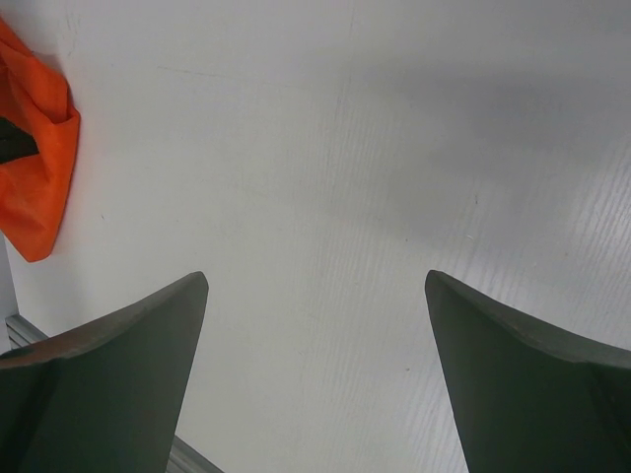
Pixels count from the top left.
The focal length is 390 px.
Pixel (70, 405) appears at a camera distance of 68 mm.
Comparing pixel (374, 298) and pixel (543, 391), the more distant object is pixel (374, 298).
In camera coordinates, pixel (584, 18) has a depth of 190 mm.
The z-distance from the camera to pixel (322, 194) is 290 mm.
